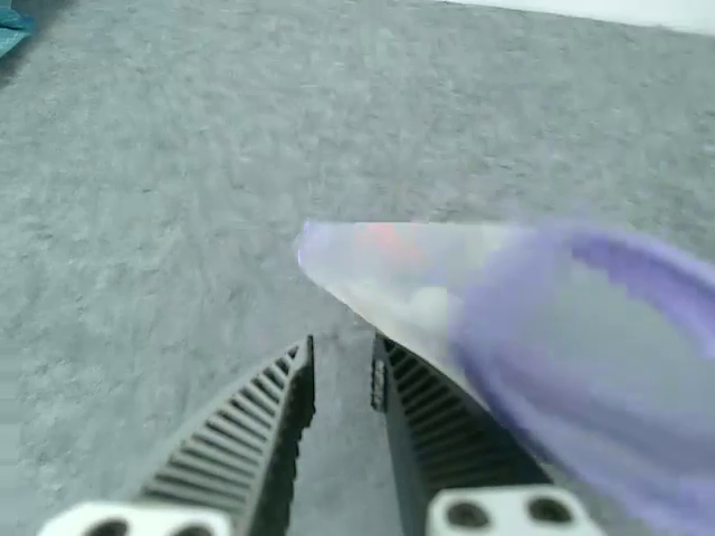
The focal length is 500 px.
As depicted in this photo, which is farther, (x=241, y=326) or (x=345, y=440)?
(x=241, y=326)

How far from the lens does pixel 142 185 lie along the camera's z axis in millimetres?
338

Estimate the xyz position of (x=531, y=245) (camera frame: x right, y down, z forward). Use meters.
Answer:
(0.109, -0.014, 0.313)

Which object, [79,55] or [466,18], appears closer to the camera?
[79,55]

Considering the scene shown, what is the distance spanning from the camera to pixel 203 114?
36.9cm

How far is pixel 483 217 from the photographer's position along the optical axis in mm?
340

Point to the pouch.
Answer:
[503, 303]

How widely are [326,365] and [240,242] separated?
9.7 cm

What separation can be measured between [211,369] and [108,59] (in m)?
0.265

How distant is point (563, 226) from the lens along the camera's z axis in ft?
1.113

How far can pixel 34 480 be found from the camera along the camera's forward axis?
10.04 inches

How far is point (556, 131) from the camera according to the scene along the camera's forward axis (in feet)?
1.237

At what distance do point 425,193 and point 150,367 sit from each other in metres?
0.205

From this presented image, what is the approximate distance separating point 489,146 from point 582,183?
0.227 feet

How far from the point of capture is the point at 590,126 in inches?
14.96

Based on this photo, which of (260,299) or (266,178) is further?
(266,178)

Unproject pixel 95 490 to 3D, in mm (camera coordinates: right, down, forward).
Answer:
(-131, 112, 254)

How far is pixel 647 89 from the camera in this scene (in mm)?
399
